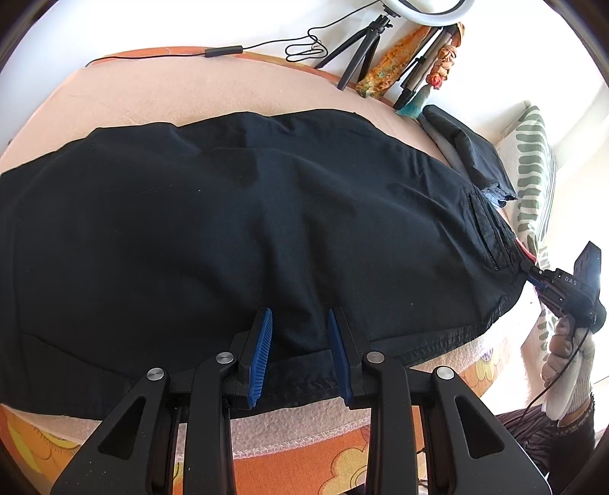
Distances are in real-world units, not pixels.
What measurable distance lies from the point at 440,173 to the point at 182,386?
0.337 metres

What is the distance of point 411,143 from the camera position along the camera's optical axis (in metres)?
0.373

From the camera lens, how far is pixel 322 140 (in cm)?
21.4

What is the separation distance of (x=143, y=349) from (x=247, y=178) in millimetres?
122

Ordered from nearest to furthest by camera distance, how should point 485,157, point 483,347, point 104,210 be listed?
point 104,210 → point 483,347 → point 485,157

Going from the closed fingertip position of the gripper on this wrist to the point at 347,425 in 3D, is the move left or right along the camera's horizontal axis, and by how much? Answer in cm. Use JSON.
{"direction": "right", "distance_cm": 3.0}

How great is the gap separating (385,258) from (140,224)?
172 mm

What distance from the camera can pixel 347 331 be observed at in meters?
0.094

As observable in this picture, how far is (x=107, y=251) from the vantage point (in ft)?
0.313

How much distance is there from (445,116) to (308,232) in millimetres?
549

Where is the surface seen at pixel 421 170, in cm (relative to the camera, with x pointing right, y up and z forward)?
(15.0, 10.1, 25.1)

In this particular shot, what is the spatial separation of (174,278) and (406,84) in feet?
1.883

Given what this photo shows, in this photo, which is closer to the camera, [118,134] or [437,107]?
[118,134]

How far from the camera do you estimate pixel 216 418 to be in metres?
0.048

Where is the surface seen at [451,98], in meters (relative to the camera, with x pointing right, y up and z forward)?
(0.444, 0.454, 0.471)

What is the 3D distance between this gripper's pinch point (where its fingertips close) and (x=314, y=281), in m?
0.023

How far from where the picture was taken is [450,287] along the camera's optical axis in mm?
193

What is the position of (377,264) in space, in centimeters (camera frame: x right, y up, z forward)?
(5.8, -0.9, 17.0)

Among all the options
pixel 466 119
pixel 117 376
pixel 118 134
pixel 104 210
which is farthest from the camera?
pixel 466 119

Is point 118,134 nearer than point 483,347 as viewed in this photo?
Yes

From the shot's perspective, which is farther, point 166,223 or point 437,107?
point 437,107

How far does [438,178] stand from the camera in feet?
0.851

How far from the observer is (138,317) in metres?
0.094

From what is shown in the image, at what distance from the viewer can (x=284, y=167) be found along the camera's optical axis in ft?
0.560

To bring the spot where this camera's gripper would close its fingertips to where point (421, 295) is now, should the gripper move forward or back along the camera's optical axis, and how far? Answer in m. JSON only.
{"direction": "forward", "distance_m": 0.047}

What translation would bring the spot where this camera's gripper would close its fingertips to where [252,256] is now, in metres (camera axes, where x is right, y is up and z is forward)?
(-0.027, 0.032, 0.000)

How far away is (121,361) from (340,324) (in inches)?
4.41
